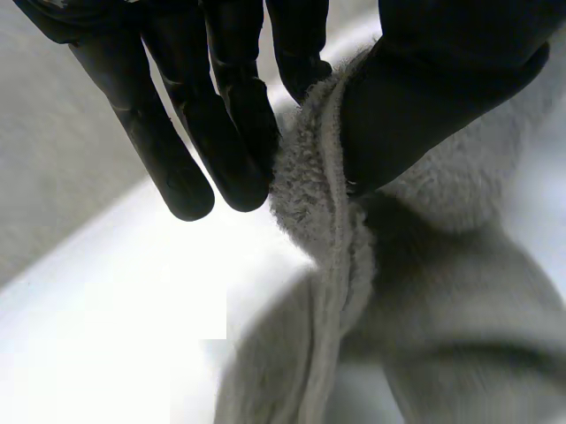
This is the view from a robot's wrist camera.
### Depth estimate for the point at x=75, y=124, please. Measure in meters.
About 0.62 meters.

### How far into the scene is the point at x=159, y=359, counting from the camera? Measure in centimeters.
About 38 centimeters.

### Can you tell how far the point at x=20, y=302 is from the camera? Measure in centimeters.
About 54 centimeters.

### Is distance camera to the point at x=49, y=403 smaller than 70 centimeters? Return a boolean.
True

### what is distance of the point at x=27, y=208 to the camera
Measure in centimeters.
About 60 centimeters.

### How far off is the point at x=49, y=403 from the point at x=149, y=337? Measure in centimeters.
About 12 centimeters.

